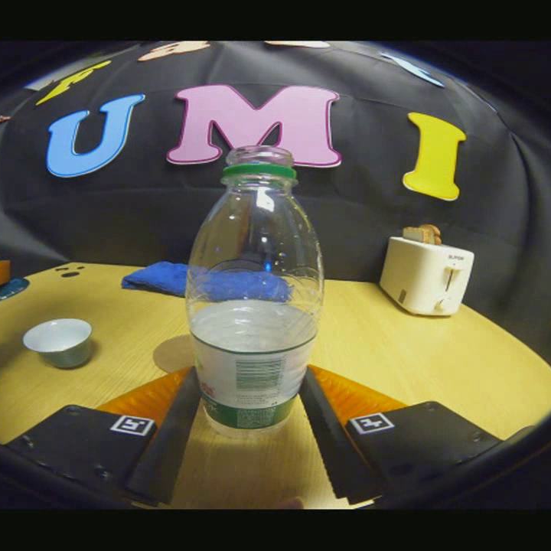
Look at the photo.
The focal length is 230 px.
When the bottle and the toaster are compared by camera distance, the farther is the toaster.
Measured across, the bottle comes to 6.2 cm.
